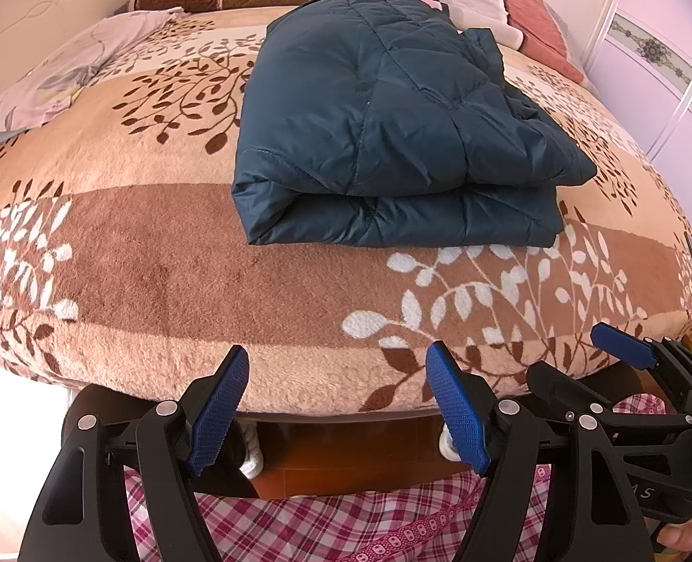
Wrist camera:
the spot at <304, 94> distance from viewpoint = 149 mm
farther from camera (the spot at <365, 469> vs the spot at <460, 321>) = the spot at <365, 469>
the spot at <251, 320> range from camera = 196 mm
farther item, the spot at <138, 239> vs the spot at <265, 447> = the spot at <265, 447>
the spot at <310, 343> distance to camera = 197 mm
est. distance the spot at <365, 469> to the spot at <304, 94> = 674 mm
